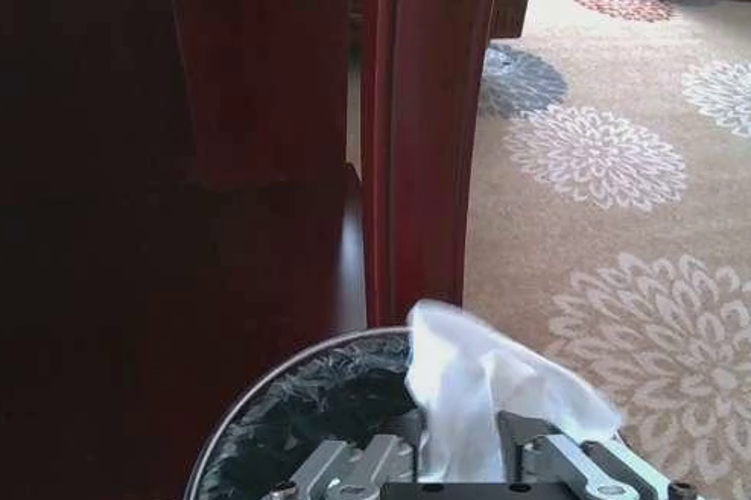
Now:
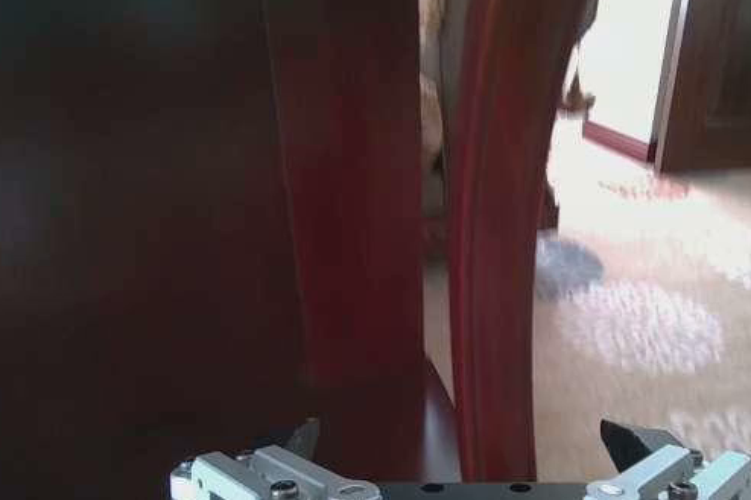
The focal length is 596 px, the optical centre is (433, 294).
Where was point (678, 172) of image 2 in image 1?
out of view
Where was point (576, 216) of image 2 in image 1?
[544, 25]
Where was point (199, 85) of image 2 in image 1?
out of view
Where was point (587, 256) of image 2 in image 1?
[550, 70]
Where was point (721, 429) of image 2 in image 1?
[670, 273]
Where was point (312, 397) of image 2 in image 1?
[202, 196]
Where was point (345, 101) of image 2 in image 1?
out of view
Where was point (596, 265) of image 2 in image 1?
[559, 81]
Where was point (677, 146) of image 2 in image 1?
out of view
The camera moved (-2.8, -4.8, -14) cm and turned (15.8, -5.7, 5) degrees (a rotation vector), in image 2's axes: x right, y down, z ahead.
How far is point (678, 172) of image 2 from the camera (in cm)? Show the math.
Same point in image 1: out of view, so can't triangulate
Depth ≈ 195.0 cm
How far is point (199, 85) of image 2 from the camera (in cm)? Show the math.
Same point in image 1: out of view, so can't triangulate
Depth ≈ 67.9 cm
